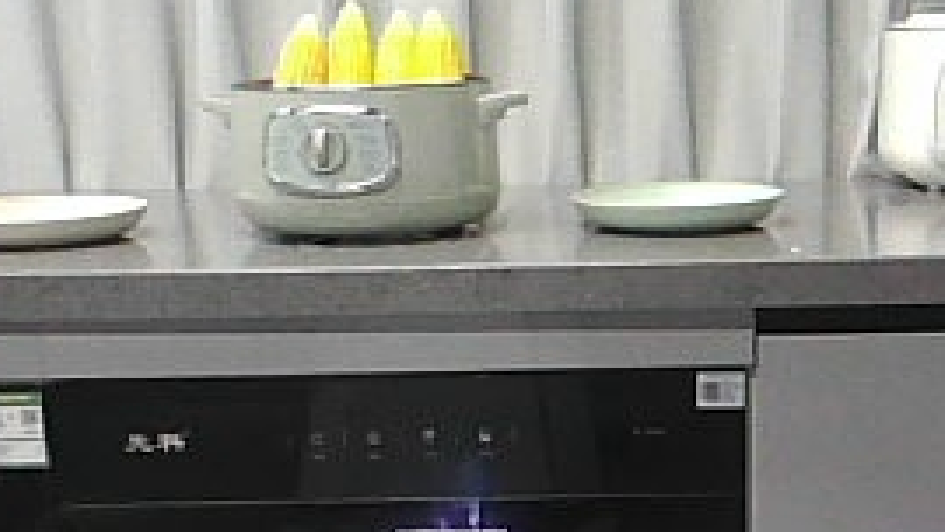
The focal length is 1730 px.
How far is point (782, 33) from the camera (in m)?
1.936
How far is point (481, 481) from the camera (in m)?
1.466
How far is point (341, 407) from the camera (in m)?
1.446
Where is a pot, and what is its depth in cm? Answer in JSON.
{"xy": [337, 162], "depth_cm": 148.2}
